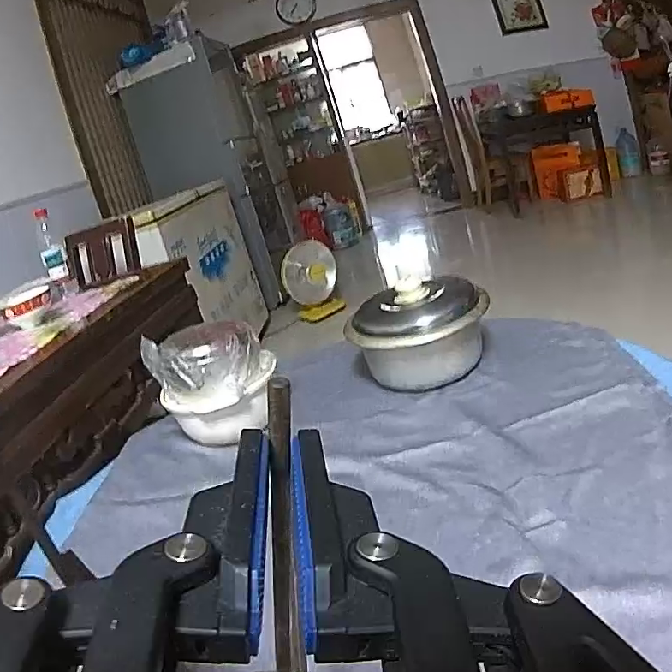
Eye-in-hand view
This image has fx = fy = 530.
The metal pot at [418, 334] width (centimeters)? Tell me briefly. Around 19.2 cm across.
how far is it the grey cloth at [556, 460] to the metal pot at [418, 334]
(Unit: centimeters) Tell me briefly. Straight line: 26.1 cm.
Identify whichever of the metal pot at [418, 334] and the grey cloth lies farther from the camera. Answer in a sentence. It's the metal pot.
